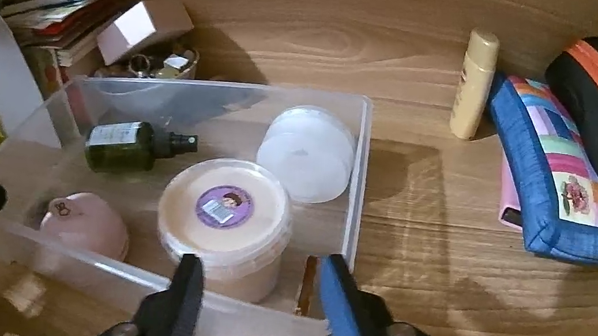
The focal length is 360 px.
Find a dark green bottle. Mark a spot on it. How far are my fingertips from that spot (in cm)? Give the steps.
Where the fingertips would meet: at (262, 276), depth ≈ 12.9 cm
Dark green bottle: at (122, 146), depth ≈ 26.7 cm
Ahead = object depth - fingertip depth = 26.7 - 12.9 = 13.8 cm
Right of the fingertips ≈ -10.9 cm
Down from the fingertips ≈ -6.2 cm
Total distance = √(ahead² + right² + down²) = √(13.8² + (-10.9)² + (-6.2)²) = 18.6 cm
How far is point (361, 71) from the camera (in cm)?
33.7
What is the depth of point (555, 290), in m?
0.179
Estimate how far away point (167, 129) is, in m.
0.298
